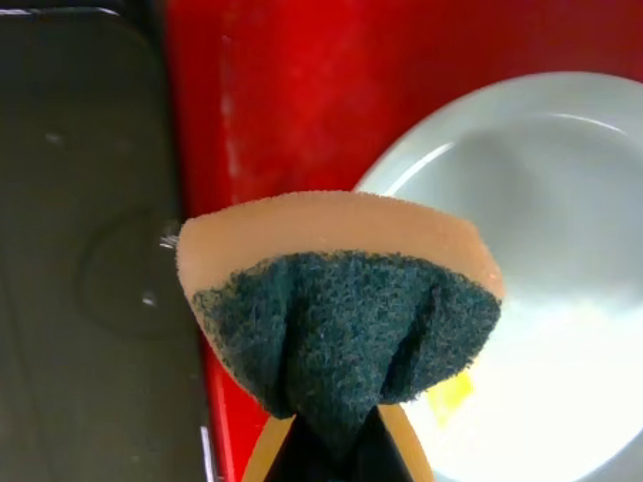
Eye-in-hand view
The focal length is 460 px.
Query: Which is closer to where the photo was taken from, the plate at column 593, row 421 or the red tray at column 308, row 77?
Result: red tray
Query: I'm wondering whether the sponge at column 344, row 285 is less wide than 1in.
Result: No.
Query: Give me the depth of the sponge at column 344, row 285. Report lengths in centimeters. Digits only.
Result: 7.2
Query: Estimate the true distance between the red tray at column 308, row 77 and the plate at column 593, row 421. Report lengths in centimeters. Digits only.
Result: 18.4
